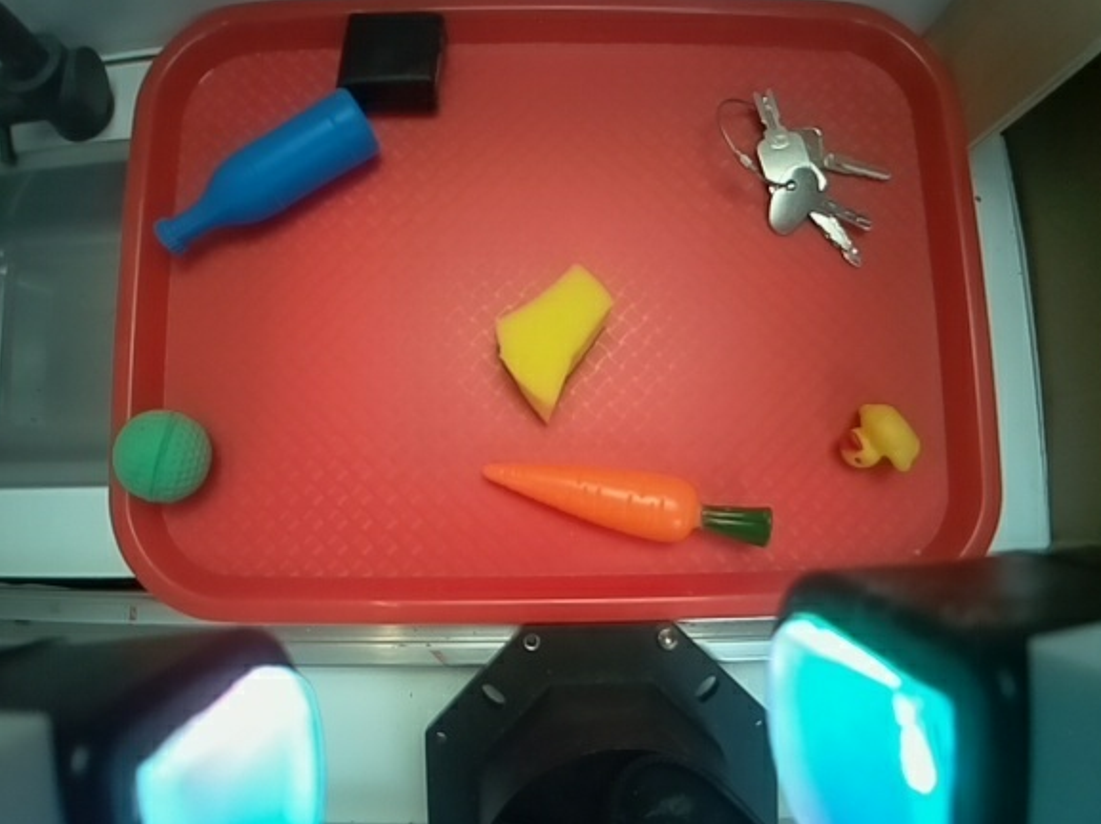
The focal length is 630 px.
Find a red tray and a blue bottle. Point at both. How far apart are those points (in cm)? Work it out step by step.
Red tray: pixel (323, 334), depth ≈ 29.8 cm
Blue bottle: pixel (327, 138), depth ≈ 28.0 cm
Gap across the image ≈ 8.7 cm
Depth gap = 29.8 − 28.0 = 1.8 cm
Total distance = √(gap across the image² + depth gap²) = √(8.7² + 1.8²) = 8.9 cm
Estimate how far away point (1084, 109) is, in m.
0.274
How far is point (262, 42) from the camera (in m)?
0.306
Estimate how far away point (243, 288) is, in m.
0.298
